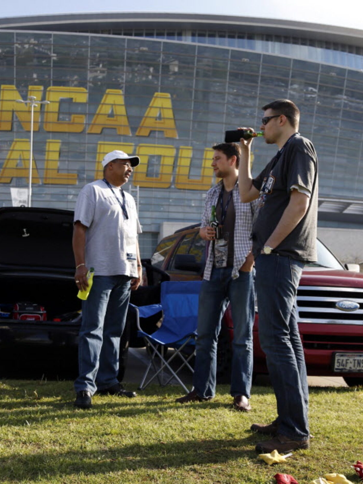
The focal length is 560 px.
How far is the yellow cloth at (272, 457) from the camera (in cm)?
306.6
